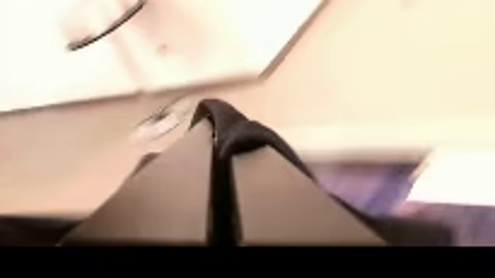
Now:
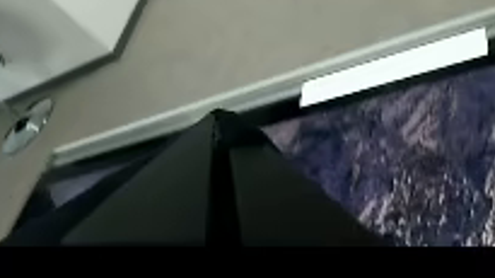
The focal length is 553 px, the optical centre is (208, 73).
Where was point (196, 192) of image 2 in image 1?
on the gripper
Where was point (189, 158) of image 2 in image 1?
on the gripper
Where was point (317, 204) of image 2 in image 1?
on the gripper
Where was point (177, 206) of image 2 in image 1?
on the gripper
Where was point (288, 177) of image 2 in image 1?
on the gripper
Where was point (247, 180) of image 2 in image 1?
on the gripper
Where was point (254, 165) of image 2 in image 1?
on the gripper
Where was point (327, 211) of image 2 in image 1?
on the gripper
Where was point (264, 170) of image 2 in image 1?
on the gripper
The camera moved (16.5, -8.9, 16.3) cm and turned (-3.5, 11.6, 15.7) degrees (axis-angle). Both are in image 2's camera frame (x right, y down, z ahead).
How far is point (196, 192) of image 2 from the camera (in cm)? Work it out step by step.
In image 1: it moves with the camera, so can't triangulate
Depth by eye ≈ 11.3 cm
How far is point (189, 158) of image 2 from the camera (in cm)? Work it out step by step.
In image 1: it moves with the camera, so can't triangulate
Depth by eye ≈ 13.0 cm
